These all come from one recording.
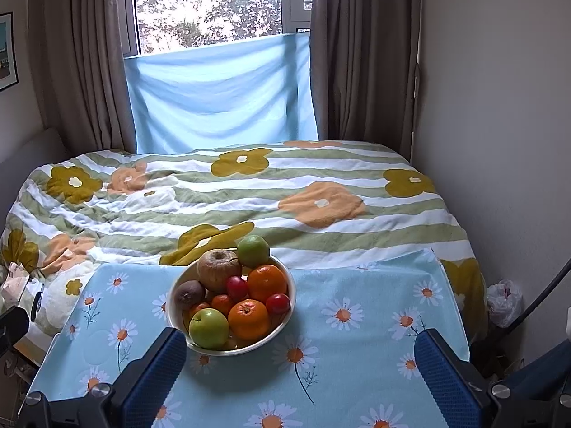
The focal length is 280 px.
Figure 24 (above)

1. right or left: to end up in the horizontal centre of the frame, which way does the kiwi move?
right
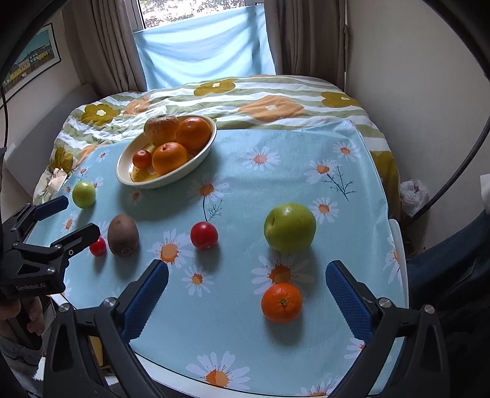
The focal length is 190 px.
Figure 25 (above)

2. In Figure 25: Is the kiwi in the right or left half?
left
